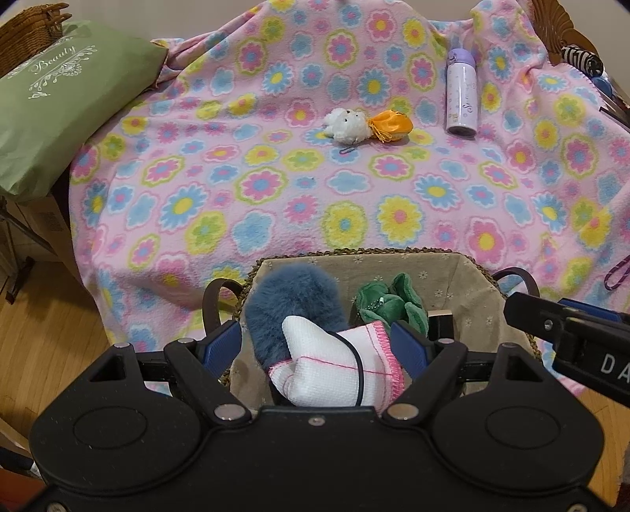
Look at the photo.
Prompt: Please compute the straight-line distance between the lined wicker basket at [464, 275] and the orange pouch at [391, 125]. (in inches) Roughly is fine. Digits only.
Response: 11

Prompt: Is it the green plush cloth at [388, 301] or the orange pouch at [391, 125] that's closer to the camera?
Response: green plush cloth

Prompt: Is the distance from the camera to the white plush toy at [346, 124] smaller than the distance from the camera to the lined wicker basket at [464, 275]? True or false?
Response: false

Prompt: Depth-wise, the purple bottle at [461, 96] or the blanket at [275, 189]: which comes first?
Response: blanket

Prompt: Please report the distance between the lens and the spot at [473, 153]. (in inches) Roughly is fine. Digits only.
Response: 17

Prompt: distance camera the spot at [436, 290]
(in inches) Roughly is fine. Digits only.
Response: 12

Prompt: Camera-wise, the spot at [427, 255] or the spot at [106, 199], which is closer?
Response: spot at [427, 255]

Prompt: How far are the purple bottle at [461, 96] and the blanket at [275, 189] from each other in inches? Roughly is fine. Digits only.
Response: 16

